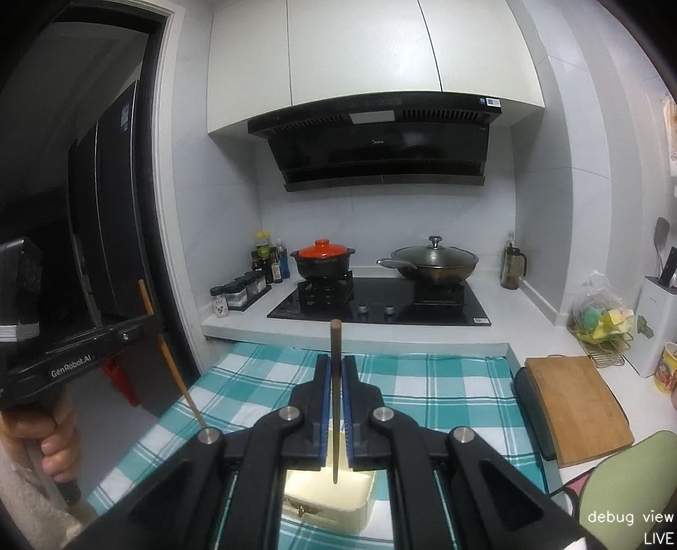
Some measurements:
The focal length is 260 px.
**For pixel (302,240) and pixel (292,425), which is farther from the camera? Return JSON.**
{"result": "pixel (302,240)"}

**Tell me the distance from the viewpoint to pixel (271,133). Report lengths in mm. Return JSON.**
{"result_mm": 855}

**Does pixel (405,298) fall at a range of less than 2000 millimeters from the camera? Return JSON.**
{"result": true}

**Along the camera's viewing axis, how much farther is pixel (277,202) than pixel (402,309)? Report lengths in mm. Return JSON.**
{"result_mm": 383}

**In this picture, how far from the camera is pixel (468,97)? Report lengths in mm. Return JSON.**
{"result_mm": 559}

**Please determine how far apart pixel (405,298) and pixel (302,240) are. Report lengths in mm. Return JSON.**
{"result_mm": 610}

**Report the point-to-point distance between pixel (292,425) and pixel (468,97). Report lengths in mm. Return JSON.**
{"result_mm": 919}

